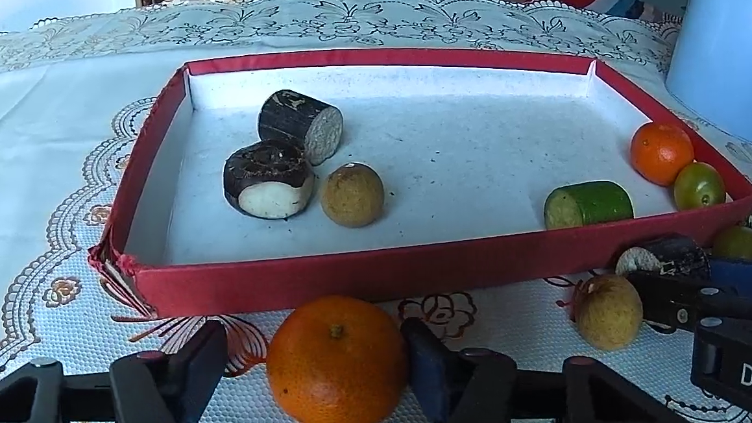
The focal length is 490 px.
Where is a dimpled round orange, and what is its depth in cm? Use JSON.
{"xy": [336, 364], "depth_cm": 12.3}
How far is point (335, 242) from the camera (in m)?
0.211
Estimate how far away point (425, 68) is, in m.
0.320
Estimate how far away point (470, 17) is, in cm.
52.3
